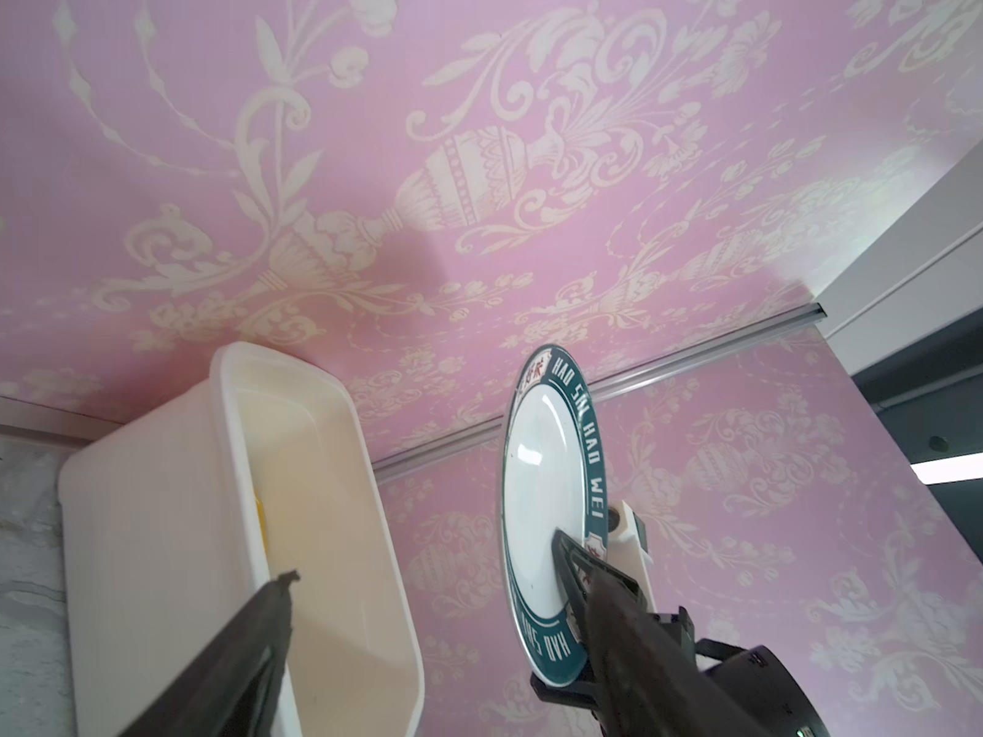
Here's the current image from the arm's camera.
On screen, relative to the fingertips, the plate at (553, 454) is higher.
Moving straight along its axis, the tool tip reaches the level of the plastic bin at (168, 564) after 14.1 centimeters.
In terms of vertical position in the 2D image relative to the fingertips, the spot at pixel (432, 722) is further down.
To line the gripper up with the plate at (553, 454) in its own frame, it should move 8.1 centimeters right and 9.5 centimeters down.
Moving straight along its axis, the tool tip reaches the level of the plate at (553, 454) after 16.8 centimeters.
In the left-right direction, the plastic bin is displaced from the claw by 18.8 centimeters left.
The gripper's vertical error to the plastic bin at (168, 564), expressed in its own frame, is 16.1 centimeters down.
